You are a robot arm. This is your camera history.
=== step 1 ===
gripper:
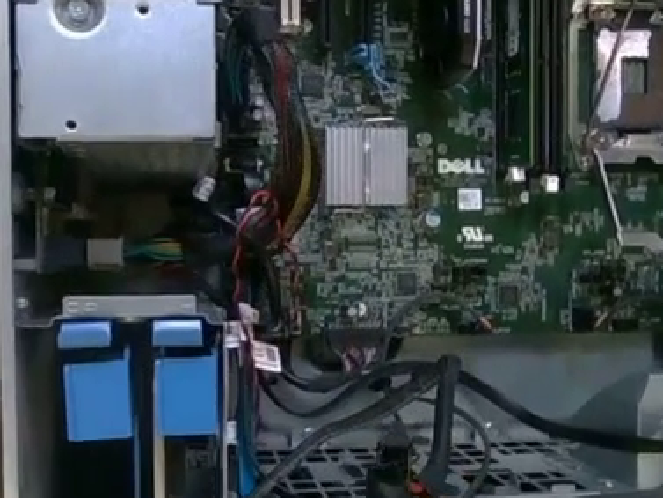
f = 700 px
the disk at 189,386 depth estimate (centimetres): 22.8
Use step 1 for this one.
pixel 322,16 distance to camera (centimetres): 37.4
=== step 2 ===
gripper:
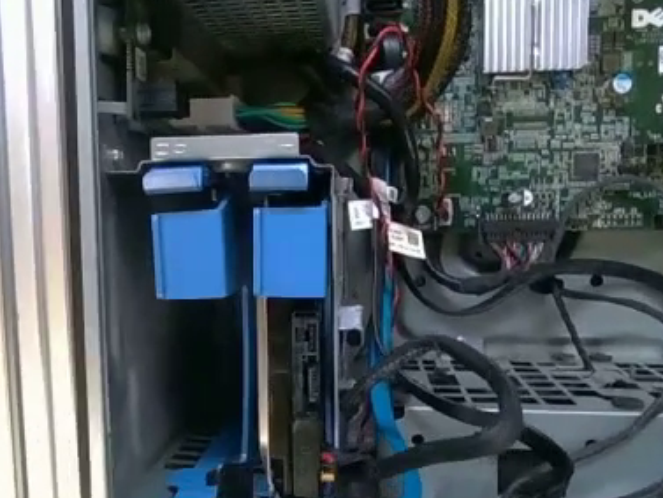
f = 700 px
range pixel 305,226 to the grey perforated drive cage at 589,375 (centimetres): 17.3
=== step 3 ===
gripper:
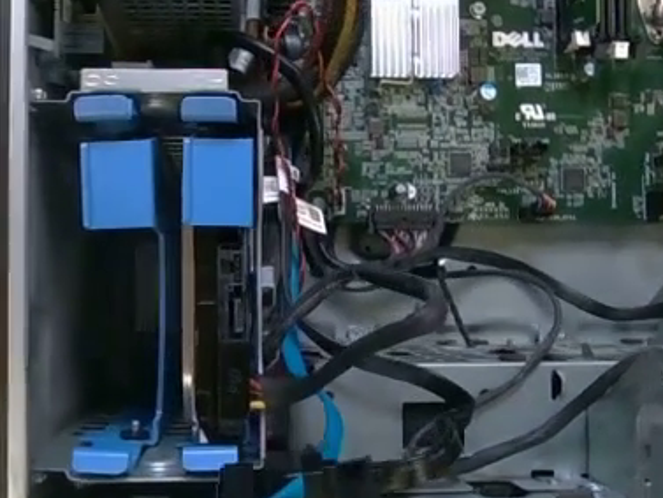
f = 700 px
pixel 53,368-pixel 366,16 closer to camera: pixel 53,368
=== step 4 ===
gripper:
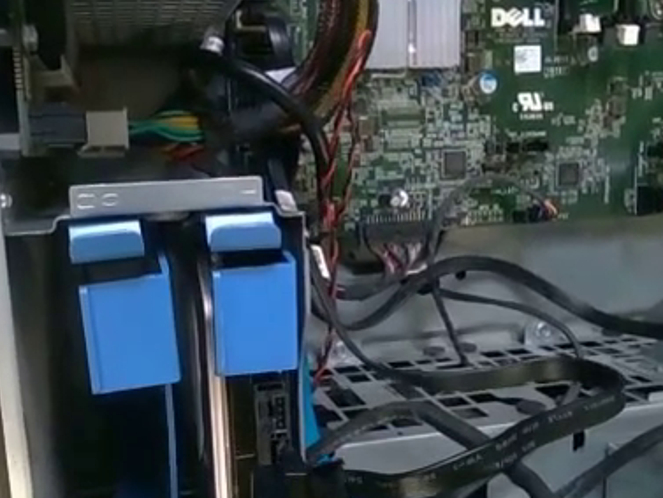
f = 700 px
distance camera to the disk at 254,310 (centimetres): 16.5
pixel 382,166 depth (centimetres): 31.6
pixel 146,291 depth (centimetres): 15.7
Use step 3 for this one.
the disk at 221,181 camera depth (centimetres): 20.7
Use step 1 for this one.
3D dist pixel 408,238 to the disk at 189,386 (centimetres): 19.1
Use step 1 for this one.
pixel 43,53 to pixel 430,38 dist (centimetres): 20.7
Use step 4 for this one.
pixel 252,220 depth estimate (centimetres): 16.1
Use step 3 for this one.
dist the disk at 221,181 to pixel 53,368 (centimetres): 9.0
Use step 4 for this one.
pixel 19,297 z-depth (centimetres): 14.5
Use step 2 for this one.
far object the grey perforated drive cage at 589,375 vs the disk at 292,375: grey perforated drive cage
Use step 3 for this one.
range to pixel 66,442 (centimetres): 21.0
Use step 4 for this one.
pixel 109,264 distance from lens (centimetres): 15.4
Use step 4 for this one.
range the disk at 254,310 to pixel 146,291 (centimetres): 2.6
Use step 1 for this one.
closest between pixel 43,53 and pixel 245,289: pixel 43,53
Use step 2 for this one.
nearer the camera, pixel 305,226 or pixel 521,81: pixel 305,226
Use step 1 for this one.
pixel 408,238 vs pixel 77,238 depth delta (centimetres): 14.2
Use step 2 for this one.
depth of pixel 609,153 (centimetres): 33.3
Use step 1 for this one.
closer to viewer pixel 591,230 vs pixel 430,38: pixel 430,38
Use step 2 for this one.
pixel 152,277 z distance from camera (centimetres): 24.9
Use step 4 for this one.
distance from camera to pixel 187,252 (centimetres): 16.8
